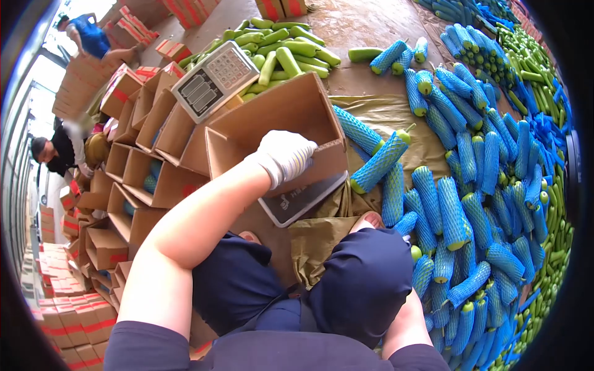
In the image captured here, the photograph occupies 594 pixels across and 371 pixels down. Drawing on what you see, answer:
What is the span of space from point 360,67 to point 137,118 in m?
1.150

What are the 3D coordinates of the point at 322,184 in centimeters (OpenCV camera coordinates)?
(10.6, 1.6, 60.4)

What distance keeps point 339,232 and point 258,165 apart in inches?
17.26

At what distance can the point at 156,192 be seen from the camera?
0.518 meters

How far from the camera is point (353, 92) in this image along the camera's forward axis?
0.724m

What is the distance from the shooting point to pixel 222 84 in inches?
18.26

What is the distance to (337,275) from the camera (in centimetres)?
26.2

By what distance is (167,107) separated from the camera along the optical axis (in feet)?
2.377

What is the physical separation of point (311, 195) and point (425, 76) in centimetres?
65.9

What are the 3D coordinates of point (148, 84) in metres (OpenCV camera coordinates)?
(-0.737, -0.496, 0.697)

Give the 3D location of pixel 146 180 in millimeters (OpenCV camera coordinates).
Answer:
(-633, 7, 672)

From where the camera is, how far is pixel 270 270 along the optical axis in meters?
0.414

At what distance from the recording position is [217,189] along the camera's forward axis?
0.226 metres

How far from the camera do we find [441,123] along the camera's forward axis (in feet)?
1.848

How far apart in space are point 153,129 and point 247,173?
2.490 ft

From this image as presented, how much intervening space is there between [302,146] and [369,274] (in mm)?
212

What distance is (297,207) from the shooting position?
0.605 m

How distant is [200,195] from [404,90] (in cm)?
87.8
